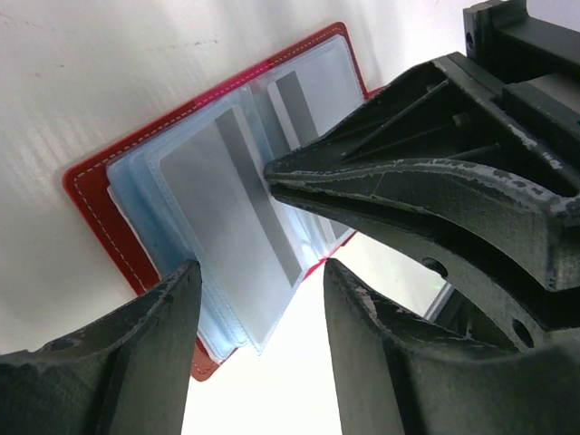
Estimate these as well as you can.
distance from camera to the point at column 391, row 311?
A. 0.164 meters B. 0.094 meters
B
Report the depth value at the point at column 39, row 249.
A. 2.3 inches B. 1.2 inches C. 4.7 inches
C
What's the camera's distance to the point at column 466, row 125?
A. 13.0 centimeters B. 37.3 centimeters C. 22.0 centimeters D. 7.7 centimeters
A
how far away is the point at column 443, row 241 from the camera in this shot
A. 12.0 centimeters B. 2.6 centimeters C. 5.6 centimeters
A
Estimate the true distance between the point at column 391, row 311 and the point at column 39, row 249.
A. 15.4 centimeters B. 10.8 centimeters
B
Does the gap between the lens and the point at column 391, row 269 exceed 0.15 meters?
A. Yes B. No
A
